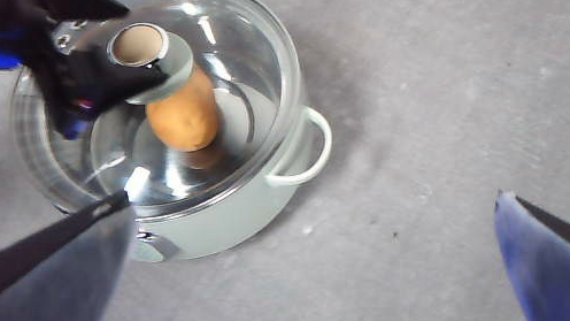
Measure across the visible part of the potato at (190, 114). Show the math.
True size ≈ 6.3 cm
Edges: (161, 139), (214, 94)
Apparent size = √((214 - 161)² + (139 - 94)²) = 70 px
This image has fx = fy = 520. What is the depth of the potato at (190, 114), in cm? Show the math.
Distance from the camera = focal length × true size / apparent size = 520 × 6.3 / 70 = 46.8 cm
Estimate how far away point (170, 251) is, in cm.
44.0
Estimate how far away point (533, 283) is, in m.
0.108
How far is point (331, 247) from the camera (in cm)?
50.4
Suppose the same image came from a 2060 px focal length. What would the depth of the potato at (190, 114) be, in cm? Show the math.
Distance from the camera = focal length × true size / apparent size = 2060 × 6.3 / 70 = 185.4 cm
